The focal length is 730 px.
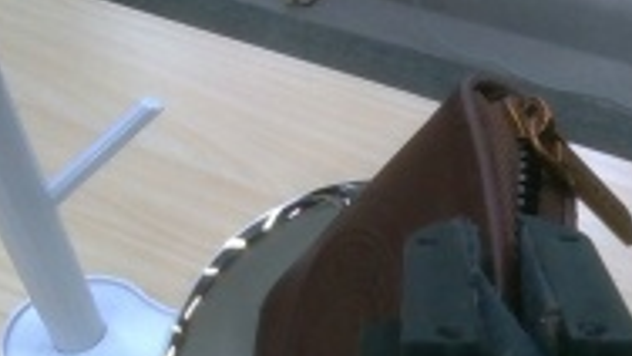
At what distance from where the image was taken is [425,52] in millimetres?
1726

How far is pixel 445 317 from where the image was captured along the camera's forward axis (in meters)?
0.082

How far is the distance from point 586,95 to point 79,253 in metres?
1.437

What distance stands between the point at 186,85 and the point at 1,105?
238 mm

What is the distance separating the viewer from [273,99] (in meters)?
0.451

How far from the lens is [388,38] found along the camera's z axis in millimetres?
1769

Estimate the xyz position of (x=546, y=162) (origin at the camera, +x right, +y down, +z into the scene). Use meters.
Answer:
(0.050, -0.003, 0.155)

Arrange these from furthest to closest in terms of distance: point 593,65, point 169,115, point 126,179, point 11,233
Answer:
point 593,65, point 169,115, point 126,179, point 11,233

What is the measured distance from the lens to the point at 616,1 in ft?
6.281

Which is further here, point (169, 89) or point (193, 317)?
point (169, 89)

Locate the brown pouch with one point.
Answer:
[388, 246]

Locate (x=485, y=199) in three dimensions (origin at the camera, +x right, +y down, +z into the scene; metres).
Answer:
(0.030, 0.004, 0.126)

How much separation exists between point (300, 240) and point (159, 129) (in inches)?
9.48

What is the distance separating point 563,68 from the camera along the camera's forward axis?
166.4 centimetres

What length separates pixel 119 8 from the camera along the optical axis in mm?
547

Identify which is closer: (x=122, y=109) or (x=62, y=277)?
(x=62, y=277)

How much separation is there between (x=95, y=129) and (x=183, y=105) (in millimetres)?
50

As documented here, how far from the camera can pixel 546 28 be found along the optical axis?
1806 mm
